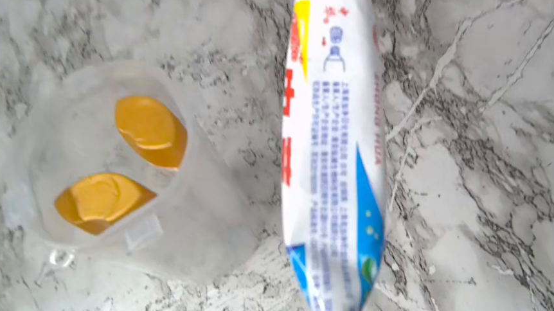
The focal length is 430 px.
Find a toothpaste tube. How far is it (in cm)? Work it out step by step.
Pixel: (332, 96)
Edges: (282, 142), (383, 142)
Size in the image = 383 − 282 = 101 px
Actual size ≈ 2.4 cm
Distance from the camera = focal length × actual size ÷ size in the image = 430 × 2.4 ÷ 101 = 10.2 cm
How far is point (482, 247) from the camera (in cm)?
28.4
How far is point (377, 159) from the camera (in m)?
0.101
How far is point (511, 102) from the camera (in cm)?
33.0
